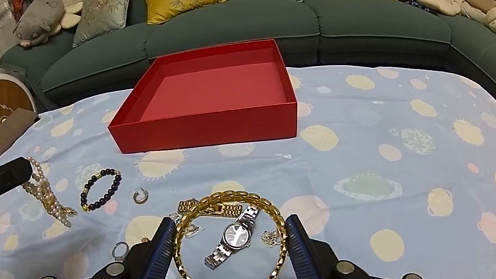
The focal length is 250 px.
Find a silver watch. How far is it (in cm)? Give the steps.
Pixel: (236, 236)
Edges: (224, 229), (243, 248)
Span in the image = sqrt((243 - 224)**2 + (248 - 229)**2) = 27 px
True span ~ 2.4 cm
Depth = focal length * true span / span in the image = 250 * 2.4 / 27 = 22.2 cm
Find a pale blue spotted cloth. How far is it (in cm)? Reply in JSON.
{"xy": [407, 170], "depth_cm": 22.0}
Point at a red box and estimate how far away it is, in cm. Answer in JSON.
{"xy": [224, 94], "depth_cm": 39.6}
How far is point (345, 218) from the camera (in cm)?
20.0
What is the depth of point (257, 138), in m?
0.295
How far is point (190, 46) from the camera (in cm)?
88.3
